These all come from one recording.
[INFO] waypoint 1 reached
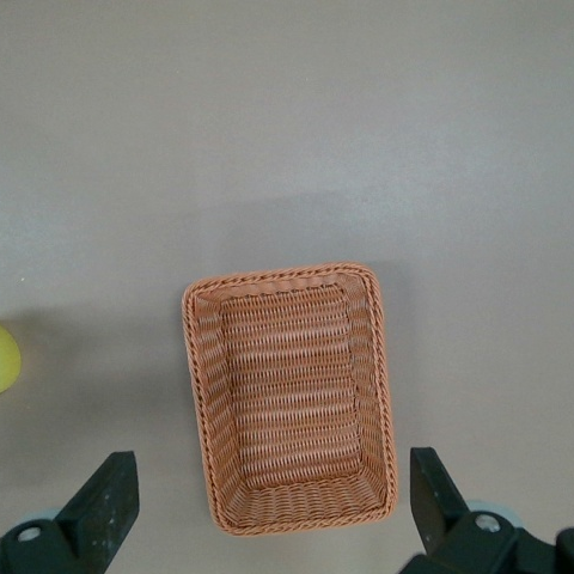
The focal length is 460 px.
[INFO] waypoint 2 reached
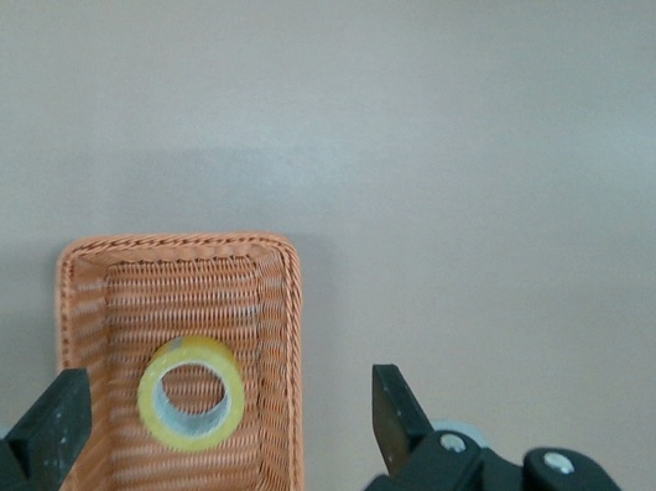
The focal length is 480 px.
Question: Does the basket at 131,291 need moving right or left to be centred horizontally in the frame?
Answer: Right.

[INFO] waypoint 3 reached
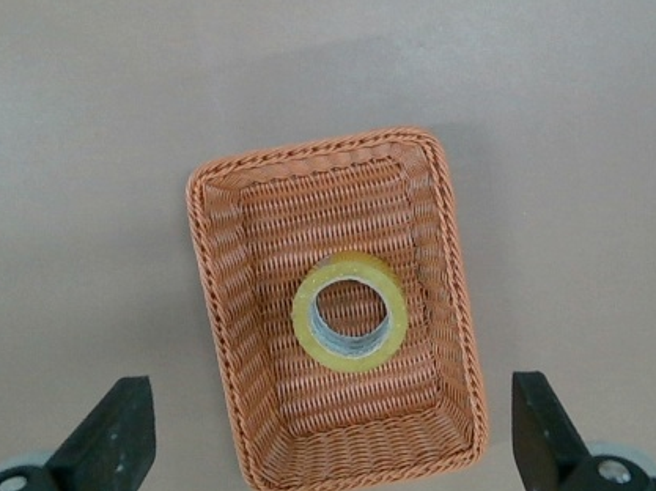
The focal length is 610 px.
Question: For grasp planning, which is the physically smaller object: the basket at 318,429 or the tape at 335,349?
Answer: The tape.

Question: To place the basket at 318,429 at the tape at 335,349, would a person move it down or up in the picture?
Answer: Up.

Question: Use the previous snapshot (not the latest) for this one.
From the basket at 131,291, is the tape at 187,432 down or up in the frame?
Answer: Down.

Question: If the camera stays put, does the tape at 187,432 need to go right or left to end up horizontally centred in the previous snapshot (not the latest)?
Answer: Right.

